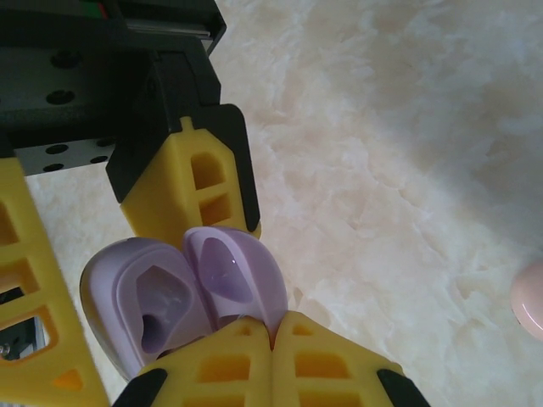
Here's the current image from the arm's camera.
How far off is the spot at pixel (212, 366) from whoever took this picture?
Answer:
The camera is 70 mm from the spot at pixel (212, 366).
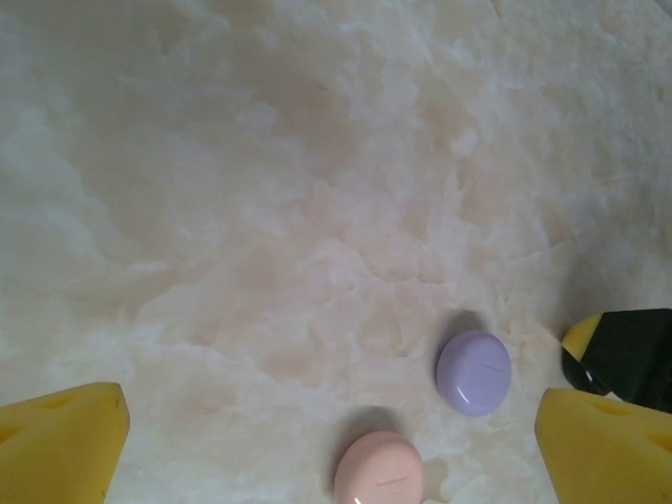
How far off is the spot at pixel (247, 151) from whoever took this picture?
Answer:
The camera is 193 mm from the spot at pixel (247, 151).
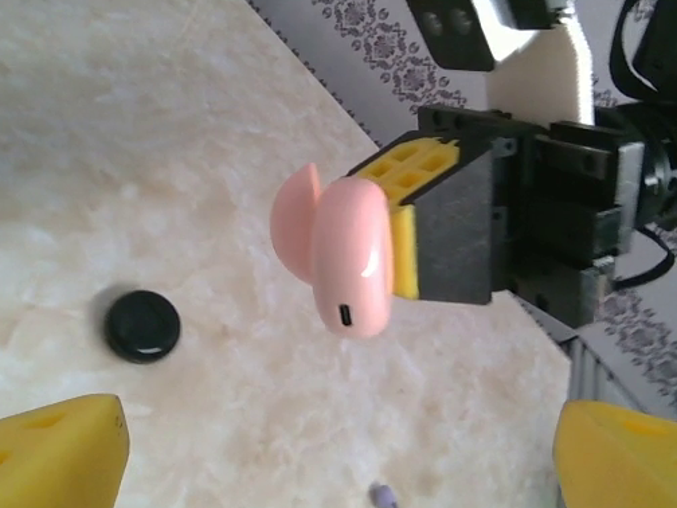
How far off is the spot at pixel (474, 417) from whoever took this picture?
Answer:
The camera is 527 mm from the spot at pixel (474, 417).
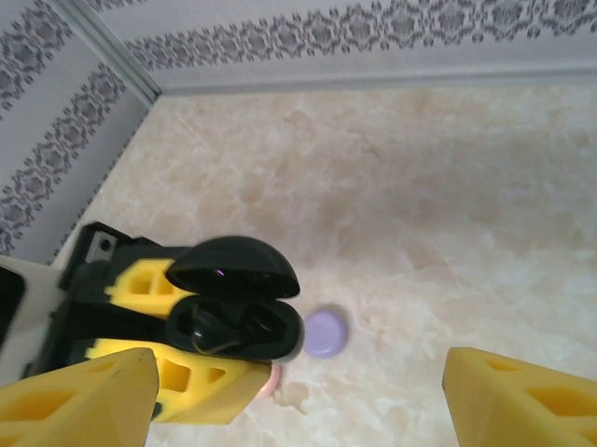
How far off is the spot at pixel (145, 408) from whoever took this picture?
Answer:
The camera is 88 mm from the spot at pixel (145, 408).
